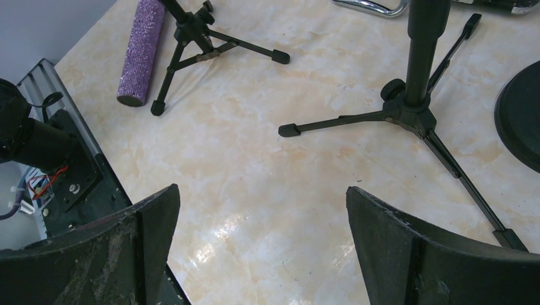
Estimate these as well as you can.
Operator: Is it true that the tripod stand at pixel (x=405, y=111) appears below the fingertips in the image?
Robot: no
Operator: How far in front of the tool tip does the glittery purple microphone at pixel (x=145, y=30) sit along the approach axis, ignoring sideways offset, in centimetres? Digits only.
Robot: 33.2
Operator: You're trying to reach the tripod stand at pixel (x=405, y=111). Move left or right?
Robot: right
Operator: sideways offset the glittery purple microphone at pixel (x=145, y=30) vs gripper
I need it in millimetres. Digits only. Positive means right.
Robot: -185
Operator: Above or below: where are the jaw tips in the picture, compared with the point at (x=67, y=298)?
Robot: above
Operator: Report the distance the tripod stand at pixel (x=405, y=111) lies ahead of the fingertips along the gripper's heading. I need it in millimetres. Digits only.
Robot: 83
